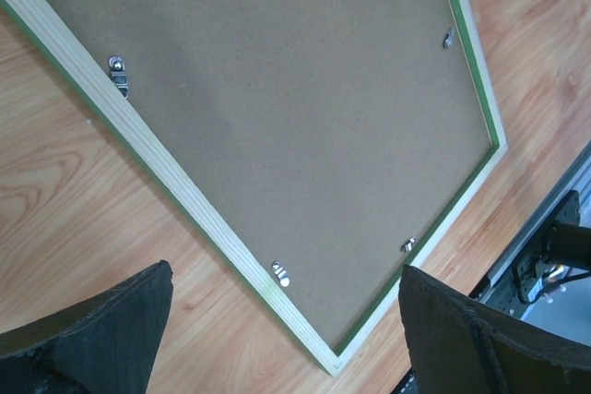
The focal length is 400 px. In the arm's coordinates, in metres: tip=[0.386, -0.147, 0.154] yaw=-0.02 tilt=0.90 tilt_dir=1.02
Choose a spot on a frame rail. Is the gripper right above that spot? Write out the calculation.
Frame rail: at (203, 208)
Where the gripper would land: (167, 221)
Gap right in the picture ≈ 0.018 m
Gap up in the picture ≈ 0.010 m
Picture right, in the arm's axes = (cos(yaw), sin(yaw)) = (cos(-0.02), sin(-0.02)) = (1.000, -0.020)
Picture up, in the arm's axes = (-sin(yaw), cos(yaw)) = (0.020, 1.000)
Move = gap right × picture right + gap up × picture up = 0.018 × (1.000, -0.020) + 0.010 × (0.020, 1.000) = (0.018, 0.010) m
Goal = tip + move = (0.386, -0.147) + (0.018, 0.010) = (0.404, -0.137) m
Length of the move = √(0.018² + 0.010²) = 0.021 m
Lined up (within 0.02 m)? 0.021 ≥ 0.02, so no
